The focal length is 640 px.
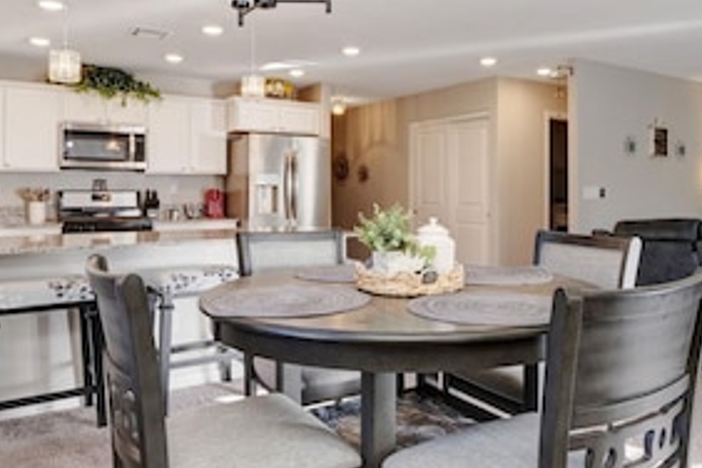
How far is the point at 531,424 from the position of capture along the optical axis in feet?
4.82

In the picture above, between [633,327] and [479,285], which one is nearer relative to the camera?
[633,327]

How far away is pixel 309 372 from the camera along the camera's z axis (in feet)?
7.19

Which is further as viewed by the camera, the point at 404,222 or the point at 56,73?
the point at 56,73

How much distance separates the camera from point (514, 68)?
233 inches

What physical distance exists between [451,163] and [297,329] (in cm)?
566

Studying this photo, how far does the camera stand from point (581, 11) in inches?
160

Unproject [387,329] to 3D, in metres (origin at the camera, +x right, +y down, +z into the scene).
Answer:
(0.08, 0.19, 1.34)

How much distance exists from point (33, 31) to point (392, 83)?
335 centimetres

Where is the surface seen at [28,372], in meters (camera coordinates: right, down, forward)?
(-1.59, 0.67, 3.39)

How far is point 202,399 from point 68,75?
6.48ft

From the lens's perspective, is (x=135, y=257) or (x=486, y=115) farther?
(x=486, y=115)

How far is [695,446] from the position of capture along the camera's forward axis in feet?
9.10

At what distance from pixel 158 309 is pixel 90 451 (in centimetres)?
66

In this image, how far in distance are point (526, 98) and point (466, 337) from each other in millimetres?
5646

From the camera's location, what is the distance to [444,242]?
6.26ft

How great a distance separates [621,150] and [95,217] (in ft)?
16.1

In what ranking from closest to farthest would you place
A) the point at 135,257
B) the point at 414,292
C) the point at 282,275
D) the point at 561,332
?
the point at 561,332 < the point at 414,292 < the point at 282,275 < the point at 135,257

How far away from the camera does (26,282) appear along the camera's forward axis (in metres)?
3.18

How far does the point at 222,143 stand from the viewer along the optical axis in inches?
254

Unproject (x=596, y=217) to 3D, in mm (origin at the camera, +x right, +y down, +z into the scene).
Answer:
(2302, -165, 5790)

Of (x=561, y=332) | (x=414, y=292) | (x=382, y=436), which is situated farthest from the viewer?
(x=414, y=292)

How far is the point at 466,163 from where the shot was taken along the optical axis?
664 centimetres
